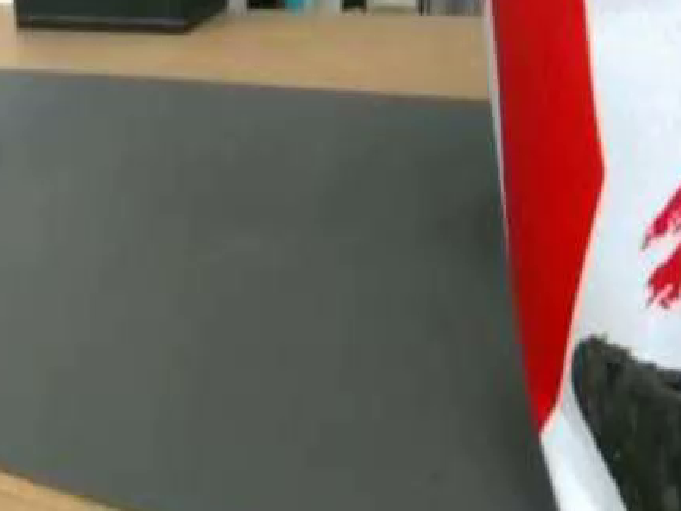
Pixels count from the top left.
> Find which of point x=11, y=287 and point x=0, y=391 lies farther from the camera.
Point x=11, y=287.
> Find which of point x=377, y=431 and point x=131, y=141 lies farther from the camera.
Point x=131, y=141.
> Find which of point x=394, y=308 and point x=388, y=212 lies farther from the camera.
Point x=388, y=212.
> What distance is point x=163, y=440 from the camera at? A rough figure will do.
Approx. 11 inches.
